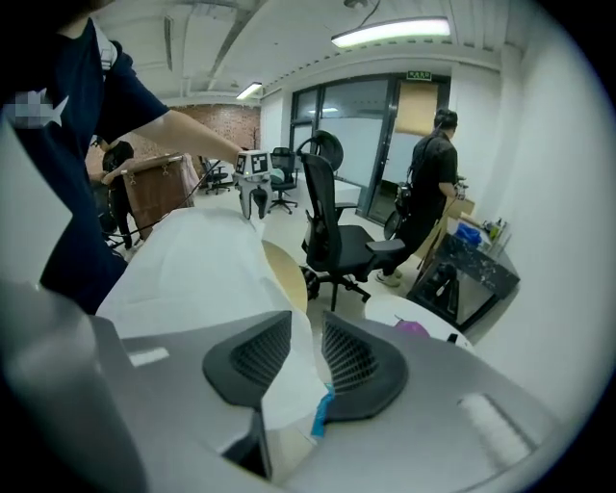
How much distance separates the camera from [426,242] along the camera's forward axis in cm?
157.7

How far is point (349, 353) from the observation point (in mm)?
77

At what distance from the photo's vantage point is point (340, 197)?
89.79 inches

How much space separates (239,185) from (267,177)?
0.082 metres

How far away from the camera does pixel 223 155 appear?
34.0 cm

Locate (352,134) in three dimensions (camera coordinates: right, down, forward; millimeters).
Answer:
(824, -1999, 2284)

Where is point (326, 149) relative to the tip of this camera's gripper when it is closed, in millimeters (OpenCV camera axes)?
(88, -462, 475)

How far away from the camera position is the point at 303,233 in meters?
2.065

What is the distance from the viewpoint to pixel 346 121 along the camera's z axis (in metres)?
2.256

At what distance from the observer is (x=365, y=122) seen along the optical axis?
2.020 metres

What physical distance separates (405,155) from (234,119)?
181.49 inches

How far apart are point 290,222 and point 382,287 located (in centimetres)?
159.3

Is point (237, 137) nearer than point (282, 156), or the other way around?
point (282, 156)

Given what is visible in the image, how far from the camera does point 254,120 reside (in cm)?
364.3

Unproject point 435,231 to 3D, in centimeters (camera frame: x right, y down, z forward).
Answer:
(153.3, -12.3, 142.5)

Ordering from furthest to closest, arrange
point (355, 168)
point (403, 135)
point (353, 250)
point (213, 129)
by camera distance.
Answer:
point (213, 129), point (355, 168), point (403, 135), point (353, 250)

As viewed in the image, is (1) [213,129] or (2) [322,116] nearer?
(2) [322,116]

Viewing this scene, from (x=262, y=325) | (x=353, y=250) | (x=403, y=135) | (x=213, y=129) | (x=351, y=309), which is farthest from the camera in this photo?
(x=213, y=129)

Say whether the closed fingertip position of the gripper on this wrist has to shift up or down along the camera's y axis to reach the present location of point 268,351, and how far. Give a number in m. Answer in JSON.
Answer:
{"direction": "down", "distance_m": 0.019}

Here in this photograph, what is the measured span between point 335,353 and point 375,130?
291.3cm

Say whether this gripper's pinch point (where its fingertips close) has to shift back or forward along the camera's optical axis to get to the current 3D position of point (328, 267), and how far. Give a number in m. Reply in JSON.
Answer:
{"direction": "forward", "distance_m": 0.682}

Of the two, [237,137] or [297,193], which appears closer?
[297,193]

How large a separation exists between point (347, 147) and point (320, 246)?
2.525 meters

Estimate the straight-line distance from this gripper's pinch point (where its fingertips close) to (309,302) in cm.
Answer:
114.3

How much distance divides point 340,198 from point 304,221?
0.696 meters

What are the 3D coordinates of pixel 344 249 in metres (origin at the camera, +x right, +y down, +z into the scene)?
(0.230, 0.052, 0.922)

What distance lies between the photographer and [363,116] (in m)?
1.999
